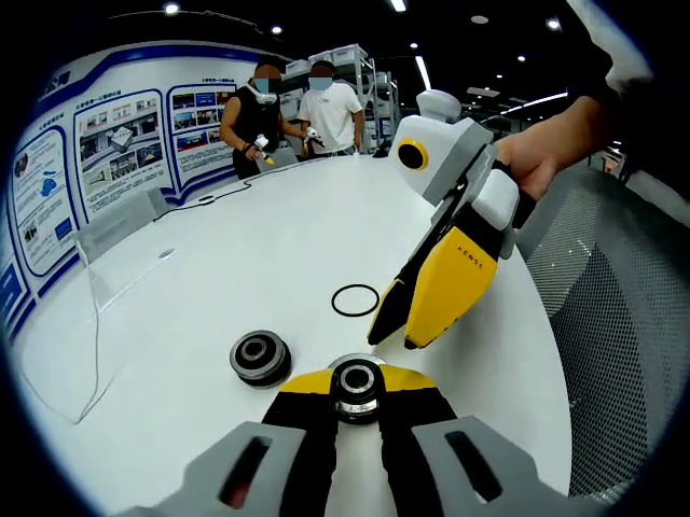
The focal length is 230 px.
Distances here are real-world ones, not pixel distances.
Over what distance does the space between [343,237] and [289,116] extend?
106.95 inches

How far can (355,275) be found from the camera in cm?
24.0

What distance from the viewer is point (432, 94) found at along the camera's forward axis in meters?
0.132

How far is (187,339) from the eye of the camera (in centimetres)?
16.7

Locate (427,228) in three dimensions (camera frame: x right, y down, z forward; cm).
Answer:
(11.2, -5.3, 32.5)

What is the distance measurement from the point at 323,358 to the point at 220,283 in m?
0.174

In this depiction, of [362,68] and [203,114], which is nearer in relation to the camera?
[203,114]

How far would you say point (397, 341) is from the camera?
16.0 cm

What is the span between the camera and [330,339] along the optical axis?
16.8 centimetres

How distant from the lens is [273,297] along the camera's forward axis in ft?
0.709

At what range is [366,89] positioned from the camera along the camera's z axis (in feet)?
7.814

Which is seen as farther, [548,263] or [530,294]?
[548,263]

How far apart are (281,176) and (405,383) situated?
3.348 feet

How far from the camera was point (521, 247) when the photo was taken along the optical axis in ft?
0.904

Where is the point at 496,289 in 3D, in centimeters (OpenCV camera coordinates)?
(14.4, 2.5, 19.6)

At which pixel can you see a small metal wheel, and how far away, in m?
(356, 389), 0.111 m

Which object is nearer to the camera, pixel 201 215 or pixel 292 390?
pixel 292 390

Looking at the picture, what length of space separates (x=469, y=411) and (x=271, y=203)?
1.878ft
